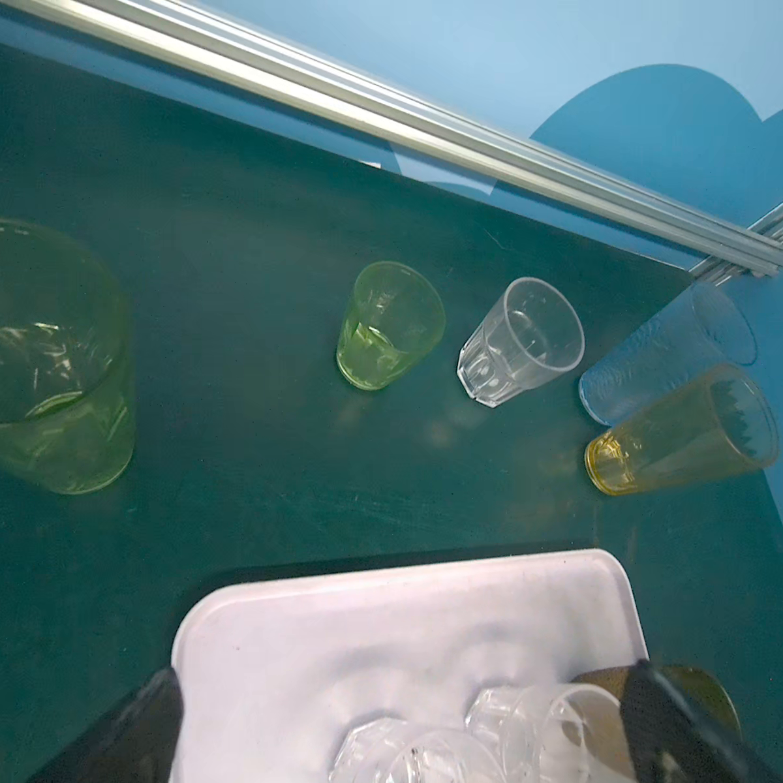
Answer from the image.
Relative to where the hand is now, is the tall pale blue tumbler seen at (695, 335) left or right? right
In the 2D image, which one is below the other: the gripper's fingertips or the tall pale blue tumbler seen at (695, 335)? the gripper's fingertips
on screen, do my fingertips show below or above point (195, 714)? above
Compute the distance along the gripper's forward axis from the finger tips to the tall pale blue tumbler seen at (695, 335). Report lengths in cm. 29.5 centimeters
